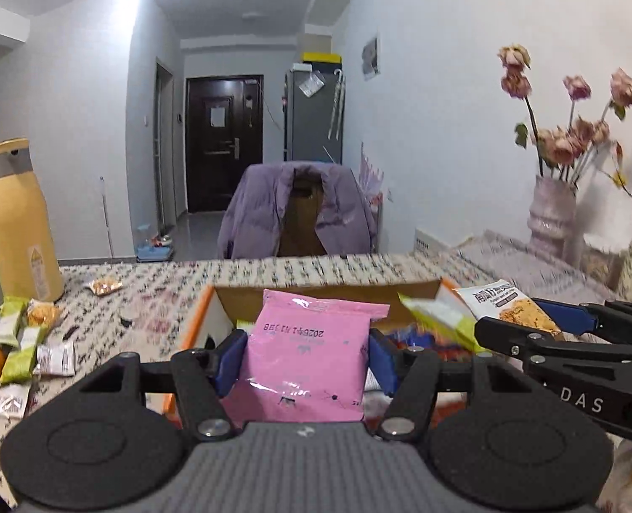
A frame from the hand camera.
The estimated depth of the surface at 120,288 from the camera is 20.2 inches.
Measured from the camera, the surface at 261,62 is 155.9 inches away.
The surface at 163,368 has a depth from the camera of 3.6 inches.
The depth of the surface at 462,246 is 33.4 inches.
